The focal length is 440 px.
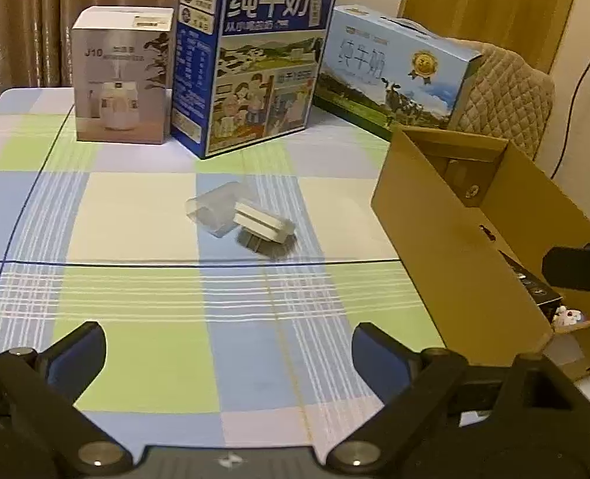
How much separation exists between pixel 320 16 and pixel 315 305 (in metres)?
0.42

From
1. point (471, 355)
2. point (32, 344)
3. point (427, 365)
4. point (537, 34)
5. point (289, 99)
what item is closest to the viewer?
point (427, 365)

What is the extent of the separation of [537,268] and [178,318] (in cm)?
47.8

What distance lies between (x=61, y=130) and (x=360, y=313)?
50.4 cm

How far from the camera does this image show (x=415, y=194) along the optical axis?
1.618ft

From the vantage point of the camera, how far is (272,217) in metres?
0.46

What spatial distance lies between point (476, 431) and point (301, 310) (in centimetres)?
37.9

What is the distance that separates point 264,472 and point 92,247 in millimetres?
436

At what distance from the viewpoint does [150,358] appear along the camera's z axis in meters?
0.36

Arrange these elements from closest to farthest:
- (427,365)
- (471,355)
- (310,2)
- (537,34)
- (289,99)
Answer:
1. (427,365)
2. (471,355)
3. (310,2)
4. (289,99)
5. (537,34)

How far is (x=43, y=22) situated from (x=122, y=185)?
118.6 cm

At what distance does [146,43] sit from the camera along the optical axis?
0.50 metres

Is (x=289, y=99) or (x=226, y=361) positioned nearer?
(x=226, y=361)

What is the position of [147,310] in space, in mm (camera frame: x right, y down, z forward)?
(-139, 68, 397)

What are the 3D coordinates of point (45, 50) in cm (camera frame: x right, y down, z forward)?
(-88.2, -68.9, 129.0)

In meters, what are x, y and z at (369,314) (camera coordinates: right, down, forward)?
(0.080, 0.079, 0.457)

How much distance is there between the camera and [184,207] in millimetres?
521

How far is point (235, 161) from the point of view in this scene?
61.7cm

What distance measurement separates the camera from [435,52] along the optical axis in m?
0.65

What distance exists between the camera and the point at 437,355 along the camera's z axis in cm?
10.2

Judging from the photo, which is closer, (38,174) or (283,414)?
(283,414)

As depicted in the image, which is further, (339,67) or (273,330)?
(339,67)

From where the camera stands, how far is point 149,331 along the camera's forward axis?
378 mm
